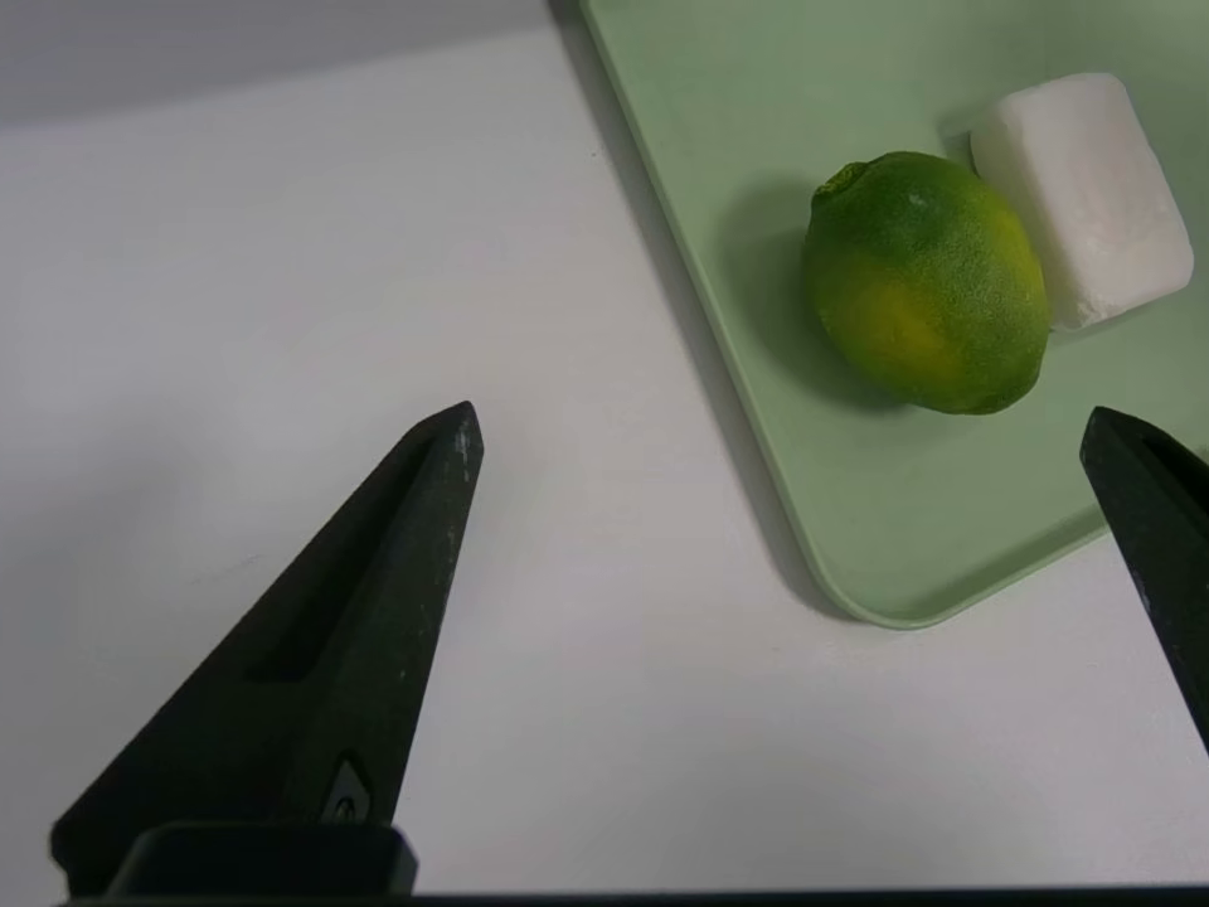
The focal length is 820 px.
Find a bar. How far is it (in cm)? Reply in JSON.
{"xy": [1082, 198], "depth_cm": 28.0}
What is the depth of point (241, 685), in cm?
7.3
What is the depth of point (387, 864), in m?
0.058
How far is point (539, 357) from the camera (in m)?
0.246
